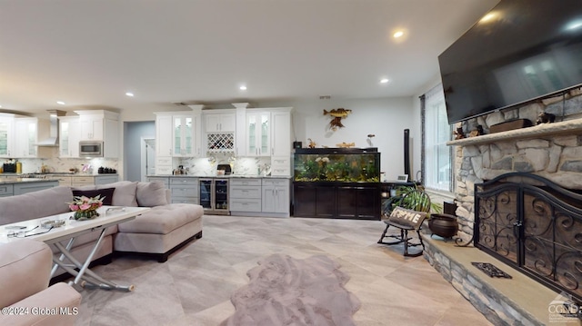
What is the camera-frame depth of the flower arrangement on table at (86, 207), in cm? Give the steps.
Edge pixels: (68, 205), (102, 205)
Physical span across the view ≈ 30.3 cm
Apparent span = 102 - 68 = 34 px
Focal length ≈ 240 px
Depth = focal length · physical span / apparent span = 240 · 30.3 / 34 = 213.9 cm
